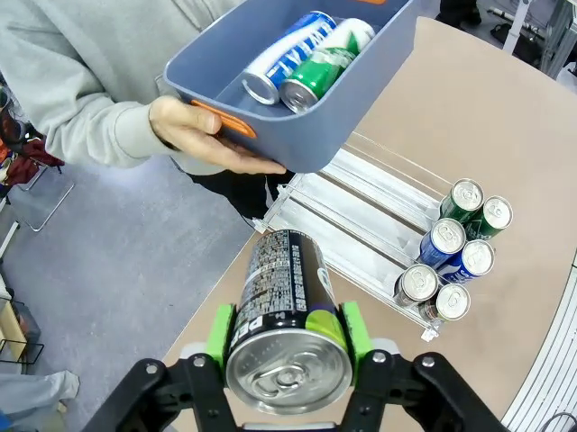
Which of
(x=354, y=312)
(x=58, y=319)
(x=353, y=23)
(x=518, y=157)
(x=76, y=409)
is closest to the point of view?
(x=354, y=312)

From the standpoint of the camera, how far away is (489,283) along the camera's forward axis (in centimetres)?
50.7

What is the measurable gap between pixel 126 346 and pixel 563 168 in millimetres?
1920

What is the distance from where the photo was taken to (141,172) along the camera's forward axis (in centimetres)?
185.0

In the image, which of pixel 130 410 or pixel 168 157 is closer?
pixel 130 410

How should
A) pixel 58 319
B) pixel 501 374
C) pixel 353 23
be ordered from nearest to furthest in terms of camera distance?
pixel 353 23
pixel 501 374
pixel 58 319

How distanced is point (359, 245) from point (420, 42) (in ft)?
1.888

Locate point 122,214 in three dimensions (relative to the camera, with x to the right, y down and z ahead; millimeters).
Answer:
(-1005, -23, 1762)

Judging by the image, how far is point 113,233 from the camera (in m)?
1.722

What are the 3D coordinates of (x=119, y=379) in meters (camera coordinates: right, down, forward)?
(-0.908, 0.856, 1.407)

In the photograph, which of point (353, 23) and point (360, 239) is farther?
point (360, 239)

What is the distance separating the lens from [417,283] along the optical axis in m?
0.417

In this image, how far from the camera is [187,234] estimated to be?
1.648 meters

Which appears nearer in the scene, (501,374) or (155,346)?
(501,374)

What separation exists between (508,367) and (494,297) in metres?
0.138

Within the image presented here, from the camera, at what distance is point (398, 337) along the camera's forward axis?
50.8cm

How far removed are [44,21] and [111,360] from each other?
1.682 metres

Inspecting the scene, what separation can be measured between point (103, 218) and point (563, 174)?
7.100ft

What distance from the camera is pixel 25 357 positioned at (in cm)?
145.3

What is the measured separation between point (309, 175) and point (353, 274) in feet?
0.695

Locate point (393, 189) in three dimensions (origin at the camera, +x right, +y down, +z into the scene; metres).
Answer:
(0.195, -0.055, 0.592)

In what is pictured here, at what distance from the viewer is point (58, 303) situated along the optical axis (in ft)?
5.305

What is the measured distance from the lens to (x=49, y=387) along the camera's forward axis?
1.242 metres
